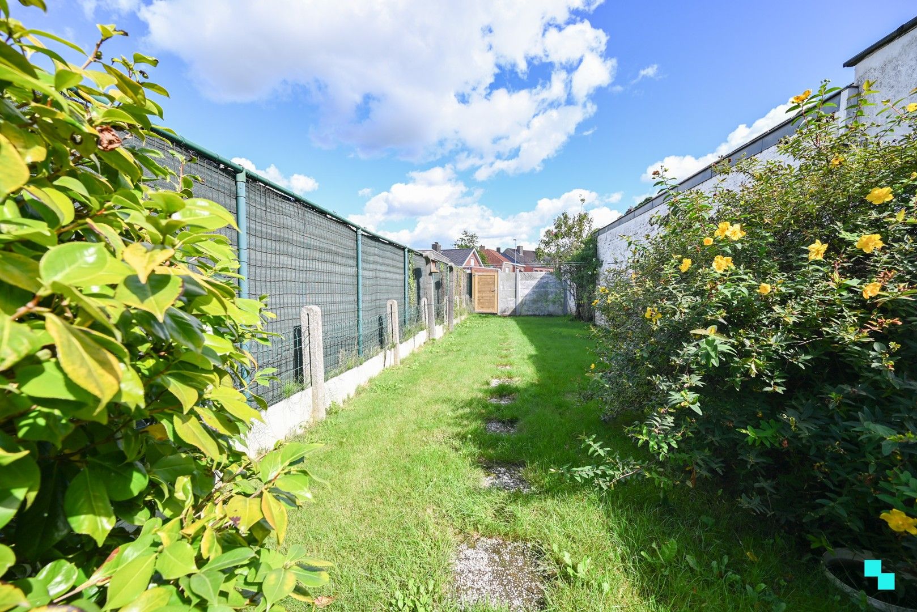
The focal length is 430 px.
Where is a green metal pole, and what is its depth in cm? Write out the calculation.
Location: (242, 233)
Opposite edges: (240, 170), (244, 296)
Size in the image = √((244 - 240)² + (296 - 170)²) = 126 px
Physical size ≈ 125.7 cm
Depth = focal length × physical size / size in the image = 430 × 125.7 / 126 = 429.0 cm
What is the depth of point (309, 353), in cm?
523.1
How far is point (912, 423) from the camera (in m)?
2.50
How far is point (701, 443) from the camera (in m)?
3.31
